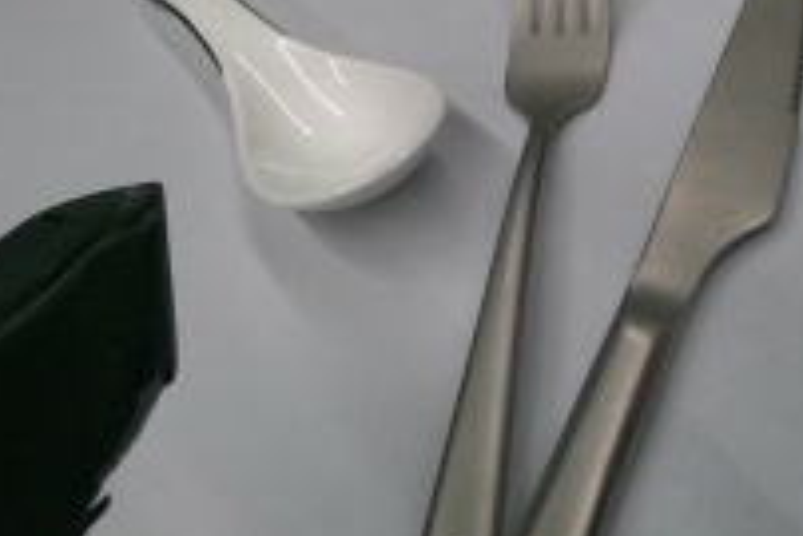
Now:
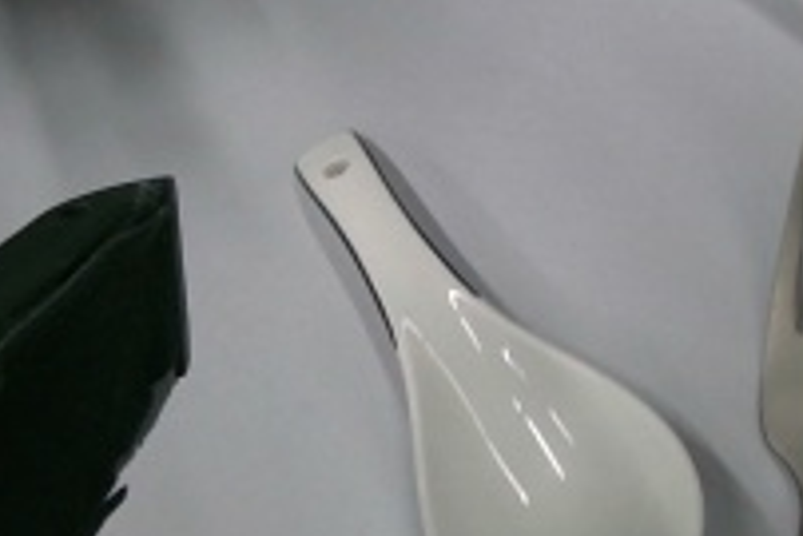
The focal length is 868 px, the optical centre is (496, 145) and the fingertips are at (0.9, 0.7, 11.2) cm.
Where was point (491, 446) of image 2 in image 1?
[290, 114]
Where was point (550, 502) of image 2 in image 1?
[329, 128]
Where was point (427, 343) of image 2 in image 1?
[249, 66]
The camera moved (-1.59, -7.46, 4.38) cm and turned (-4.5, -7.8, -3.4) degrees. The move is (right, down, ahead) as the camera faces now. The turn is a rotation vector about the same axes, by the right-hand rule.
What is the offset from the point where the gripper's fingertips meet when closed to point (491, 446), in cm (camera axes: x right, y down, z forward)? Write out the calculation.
Same point in image 1: (290, 114)
Lens distortion: small
With the camera's turn undone = (290, 114) rotated by (4.5, 7.8, 3.4) degrees = (415, 38)
Shift in y = 38 − 446 = -408 px
Pixels from centre = 38 − 145 = -107 px
Depth = (focal length × move down − pixels from centre × move ahead) ÷ shift = (868 × (-7.46) − (-107) × 4.38) ÷ (-408) = (-6475.28 − (-468.66)) ÷ (-408) = -6006.62 ÷ (-408) = 14.7 cm
Right of the camera = (x − centre x) × depth ÷ focal length = (491 − 496) × 14.7 ÷ 868 = -0.1 cm
Down from the camera = (y − centre y) × depth ÷ focal length = (446 − 145) × 14.7 ÷ 868 = 5.1 cm
From the fingertips = (right, down, depth) − fingertips = (-0.1, 5.1, 14.7) − (0.9, 0.7, 11.2) = (-1.0, 4.4, 3.5) cm
Would the fingertips close on that exact spot? no
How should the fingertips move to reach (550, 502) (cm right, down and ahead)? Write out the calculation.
Same point in image 1: (329, 128)
Lens distortion: small
With the camera's turn undone = (329, 128) rotated by (4.5, 7.8, 3.4) degrees = (452, 54)
Shift in y = 54 − 502 = -448 px
Pixels from centre = 54 − 145 = -91 px
Depth = (focal length × move down − pixels from centre × move ahead) ÷ shift = (868 × (-7.46) − (-91) × 4.38) ÷ (-448) = (-6475.28 − (-398.58)) ÷ (-448) = -6076.7 ÷ (-448) = 13.6 cm
Right of the camera = (x − centre x) × depth ÷ focal length = (550 − 496) × 13.6 ÷ 868 = 0.8 cm
Down from the camera = (y − centre y) × depth ÷ focal length = (502 − 145) × 13.6 ÷ 868 = 5.6 cm
From the fingertips = (right, down, depth) − fingertips = (0.8, 5.6, 13.6) − (0.9, 0.7, 11.2) = (-0.1, 4.9, 2.4) cm
Would the fingertips close on that exact spot? no
